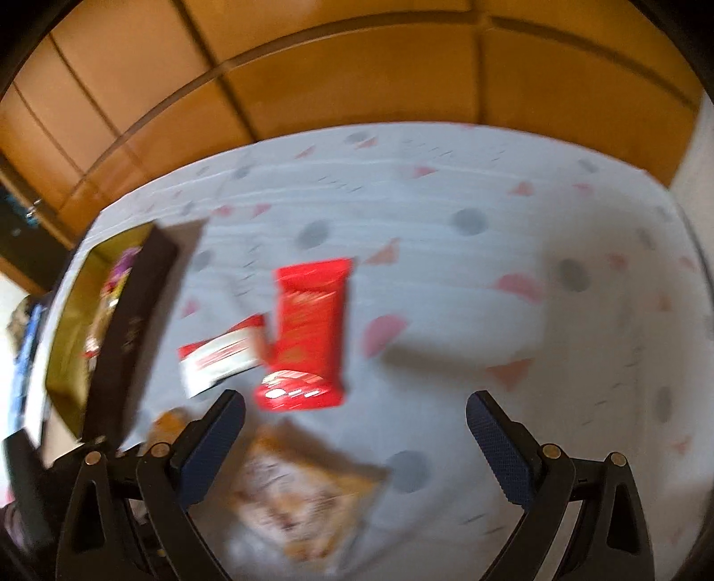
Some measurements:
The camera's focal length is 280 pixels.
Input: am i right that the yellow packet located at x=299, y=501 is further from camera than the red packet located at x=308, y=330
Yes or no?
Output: no
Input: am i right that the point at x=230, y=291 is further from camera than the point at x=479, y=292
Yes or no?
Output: yes
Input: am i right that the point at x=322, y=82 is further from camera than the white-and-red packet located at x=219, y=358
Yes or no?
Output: yes
